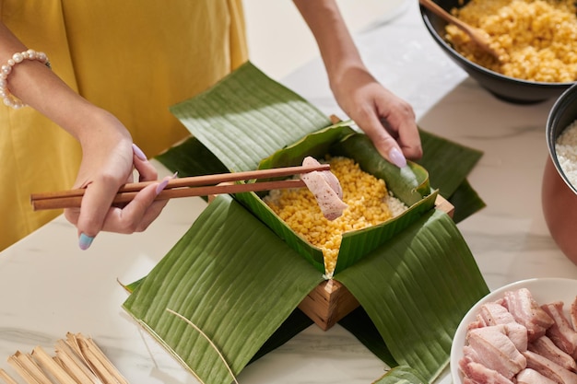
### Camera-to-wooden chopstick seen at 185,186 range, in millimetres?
772

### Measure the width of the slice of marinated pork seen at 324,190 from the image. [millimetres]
20

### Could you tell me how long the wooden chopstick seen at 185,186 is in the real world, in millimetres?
213

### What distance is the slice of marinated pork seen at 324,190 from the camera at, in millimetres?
767

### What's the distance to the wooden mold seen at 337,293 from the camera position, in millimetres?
785

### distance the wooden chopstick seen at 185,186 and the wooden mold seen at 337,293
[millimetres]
138

